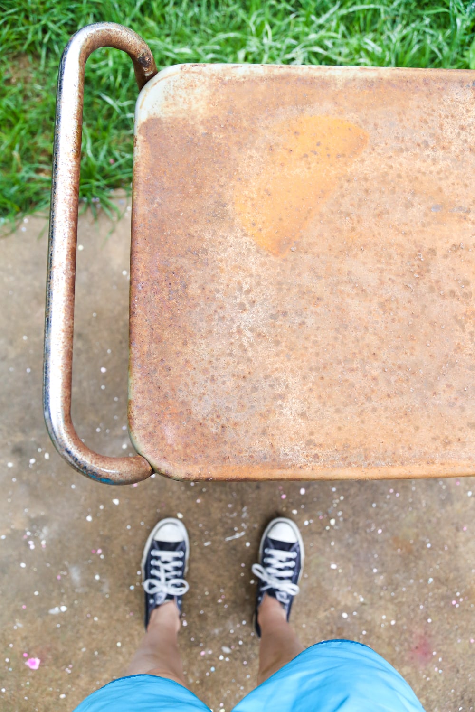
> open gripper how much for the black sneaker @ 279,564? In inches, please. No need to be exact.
4 in.
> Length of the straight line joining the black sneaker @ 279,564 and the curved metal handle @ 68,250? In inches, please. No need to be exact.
30 in.
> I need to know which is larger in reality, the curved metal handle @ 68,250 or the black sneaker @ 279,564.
The curved metal handle.
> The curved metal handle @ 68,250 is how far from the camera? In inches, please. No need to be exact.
24 in.
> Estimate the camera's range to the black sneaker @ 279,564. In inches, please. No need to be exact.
43 in.
